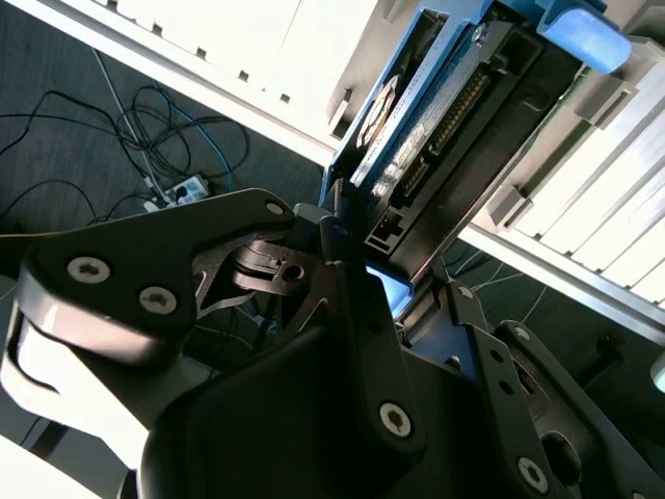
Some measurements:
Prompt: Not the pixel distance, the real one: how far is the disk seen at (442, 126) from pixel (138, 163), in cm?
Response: About 132.2 centimetres.

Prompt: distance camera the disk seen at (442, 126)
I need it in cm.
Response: About 11.6 centimetres.

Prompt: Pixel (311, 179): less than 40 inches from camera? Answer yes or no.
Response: No.

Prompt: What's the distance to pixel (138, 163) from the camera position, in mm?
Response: About 1260 millimetres.

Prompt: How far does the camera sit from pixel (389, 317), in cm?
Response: About 9.2 centimetres.

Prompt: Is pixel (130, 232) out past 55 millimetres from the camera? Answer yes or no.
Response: Yes.

